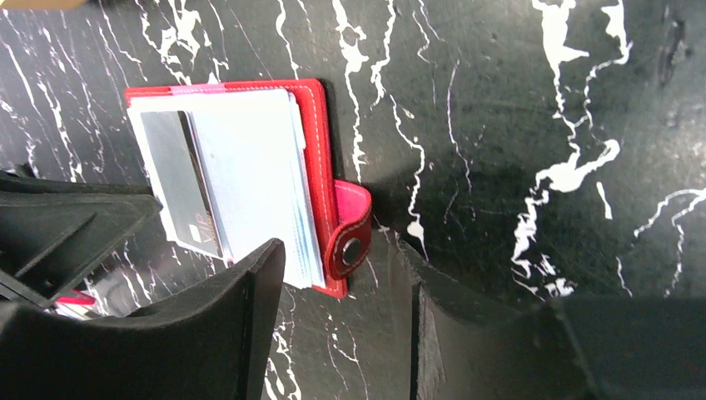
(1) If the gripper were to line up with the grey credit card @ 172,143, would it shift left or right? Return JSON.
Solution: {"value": "left"}
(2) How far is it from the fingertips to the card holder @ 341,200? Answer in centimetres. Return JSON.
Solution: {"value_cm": 2.1}
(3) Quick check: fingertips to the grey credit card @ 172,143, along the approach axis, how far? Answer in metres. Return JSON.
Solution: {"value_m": 0.073}
